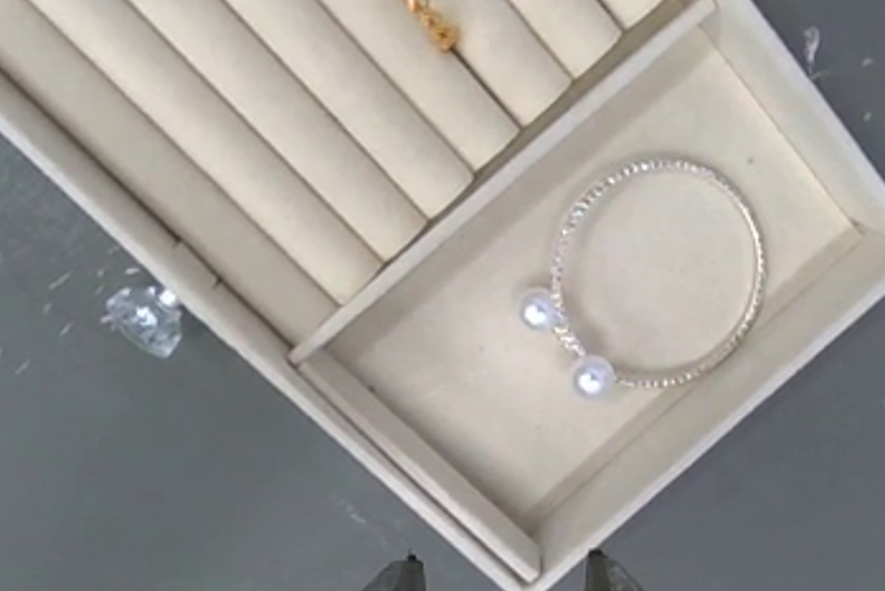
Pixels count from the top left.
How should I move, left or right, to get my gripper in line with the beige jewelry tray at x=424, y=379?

Left.

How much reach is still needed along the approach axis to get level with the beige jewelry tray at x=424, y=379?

0.097 m.

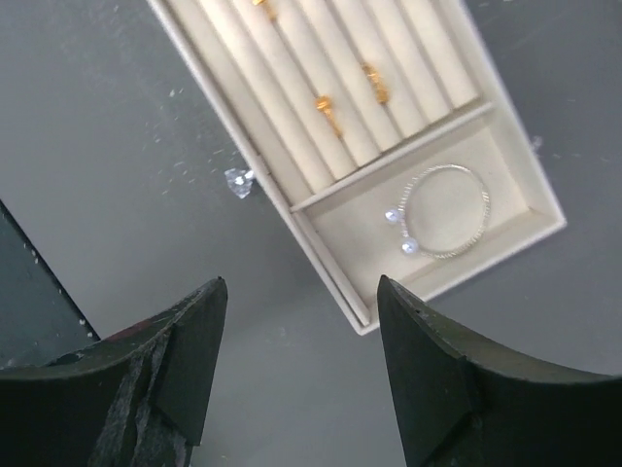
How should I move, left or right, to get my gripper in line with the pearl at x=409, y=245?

Right.

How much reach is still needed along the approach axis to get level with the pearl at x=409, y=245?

0.068 m.

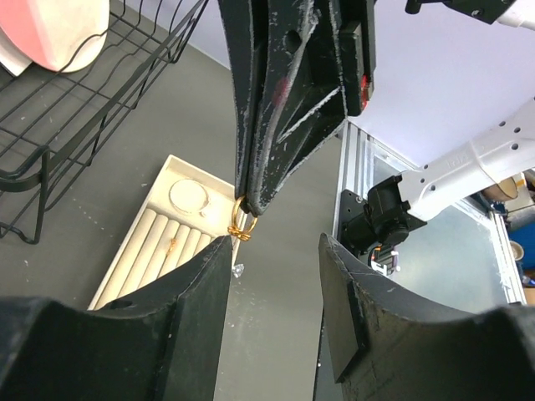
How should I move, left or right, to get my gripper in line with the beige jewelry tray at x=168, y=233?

Left.

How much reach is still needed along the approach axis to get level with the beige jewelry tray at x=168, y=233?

0.152 m.

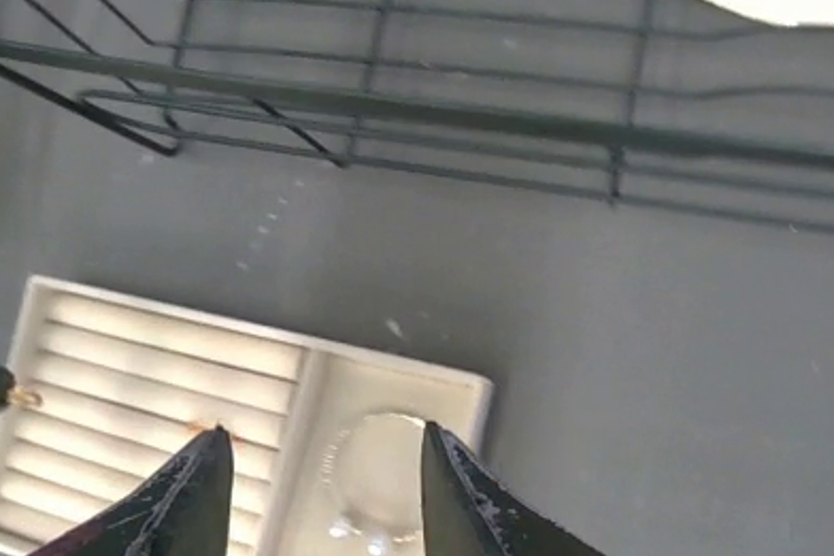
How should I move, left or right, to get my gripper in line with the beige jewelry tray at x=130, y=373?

Left.

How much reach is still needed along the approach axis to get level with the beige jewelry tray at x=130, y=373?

0.165 m.

